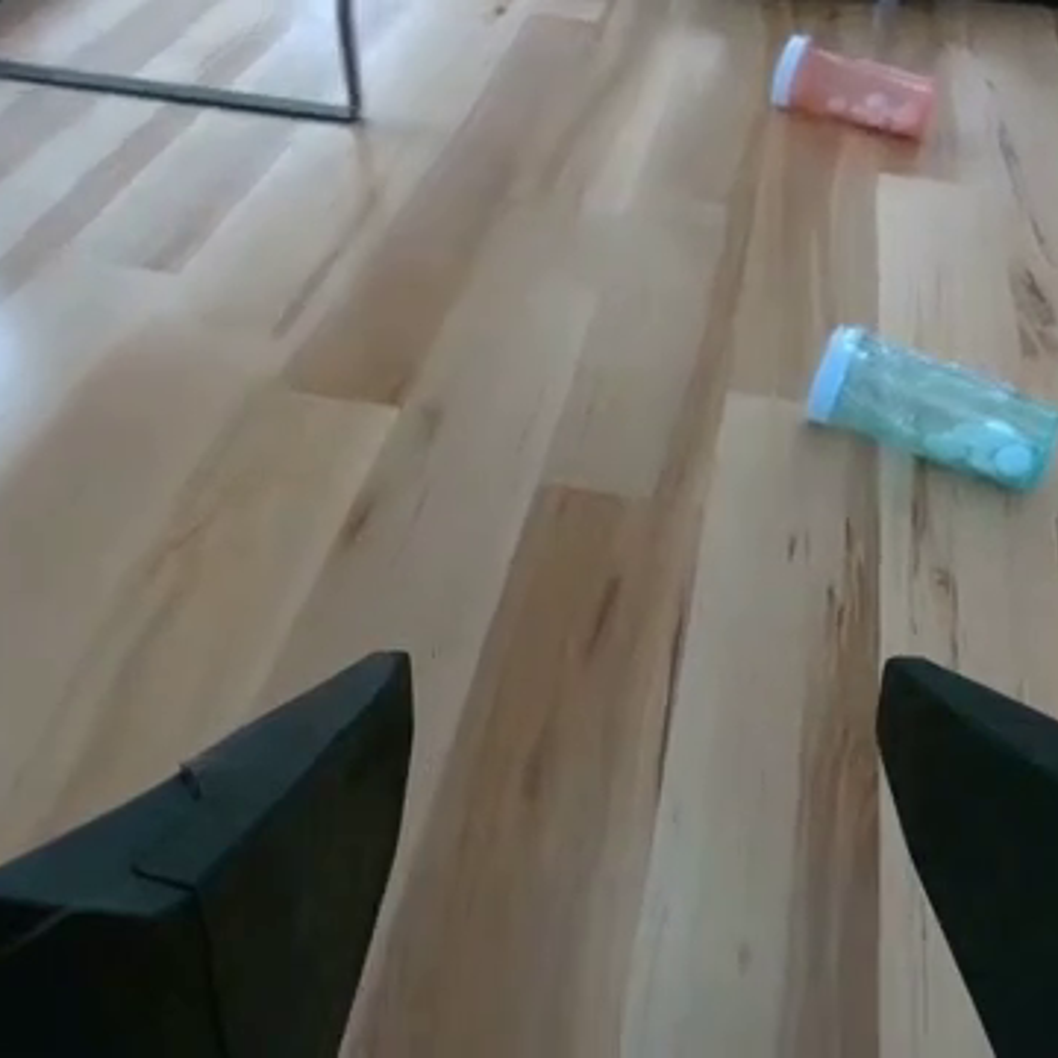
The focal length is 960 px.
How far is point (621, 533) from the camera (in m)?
0.238
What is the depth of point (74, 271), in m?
0.301
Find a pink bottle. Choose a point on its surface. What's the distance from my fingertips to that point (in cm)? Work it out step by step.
Where the fingertips would meet: at (667, 703), depth ≈ 11.0 cm
Pink bottle: at (830, 86), depth ≈ 38.4 cm
Forward = object depth - fingertip depth = 38.4 - 11.0 = 27.4 cm
Right of the fingertips ≈ 9.2 cm
Down from the fingertips ≈ -20.2 cm
Straight-line distance = √(forward² + right² + down²) = √(27.4² + 9.2² + (-20.2)²) = 35.3 cm
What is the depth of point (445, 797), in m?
0.190
